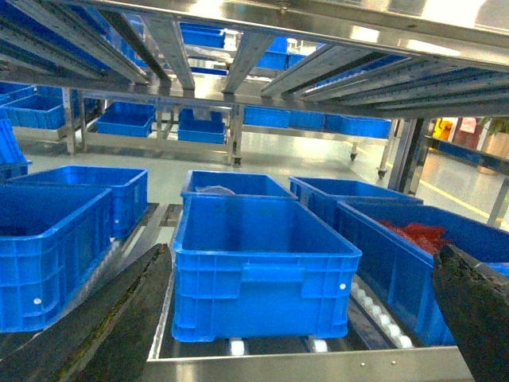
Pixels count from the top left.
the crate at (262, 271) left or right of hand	left
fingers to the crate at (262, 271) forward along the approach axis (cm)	30
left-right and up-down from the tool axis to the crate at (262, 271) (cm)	left 1, then down 29
